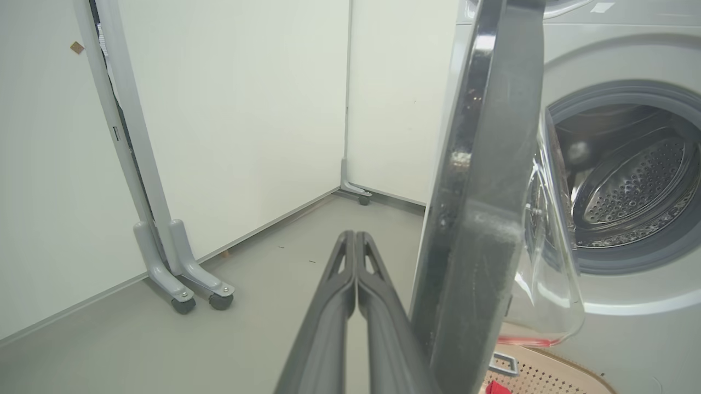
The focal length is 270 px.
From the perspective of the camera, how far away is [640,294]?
0.447 m

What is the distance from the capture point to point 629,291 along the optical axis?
455 millimetres

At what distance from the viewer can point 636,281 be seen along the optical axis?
1.469ft

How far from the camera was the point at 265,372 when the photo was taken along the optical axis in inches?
20.75

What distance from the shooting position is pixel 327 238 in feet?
3.128

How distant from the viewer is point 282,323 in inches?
24.87
